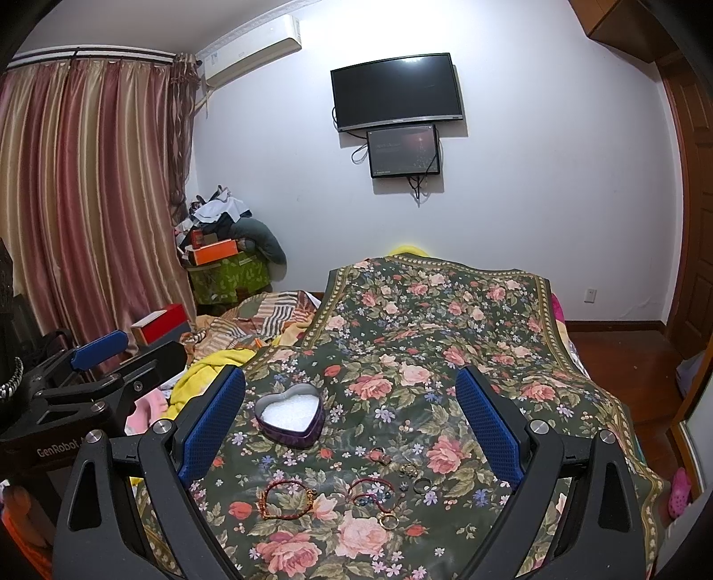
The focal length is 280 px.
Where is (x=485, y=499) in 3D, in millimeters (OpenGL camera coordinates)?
(133, -197, -186)

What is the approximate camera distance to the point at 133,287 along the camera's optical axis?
141.9 cm

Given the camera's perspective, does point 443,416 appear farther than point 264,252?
No

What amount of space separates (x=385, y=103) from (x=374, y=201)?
597 millimetres

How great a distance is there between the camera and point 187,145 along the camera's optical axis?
1738 millimetres

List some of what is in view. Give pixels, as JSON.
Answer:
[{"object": "red cord bracelet", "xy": [372, 488]}, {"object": "red beaded bracelet", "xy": [284, 500]}]

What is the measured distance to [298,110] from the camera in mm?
1486

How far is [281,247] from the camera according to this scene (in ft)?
6.19

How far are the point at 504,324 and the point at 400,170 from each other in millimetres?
1033

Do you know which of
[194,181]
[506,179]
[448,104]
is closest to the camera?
[448,104]

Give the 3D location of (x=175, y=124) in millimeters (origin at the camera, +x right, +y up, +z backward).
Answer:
(-1357, 1350, -1549)

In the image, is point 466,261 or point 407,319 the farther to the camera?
point 466,261

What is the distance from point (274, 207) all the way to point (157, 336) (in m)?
1.16

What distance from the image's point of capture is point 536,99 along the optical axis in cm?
97.1

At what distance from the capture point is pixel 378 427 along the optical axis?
13.14 inches

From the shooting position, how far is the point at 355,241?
170.0 cm

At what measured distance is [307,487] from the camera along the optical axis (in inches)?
10.23

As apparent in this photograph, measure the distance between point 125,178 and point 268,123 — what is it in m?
1.08
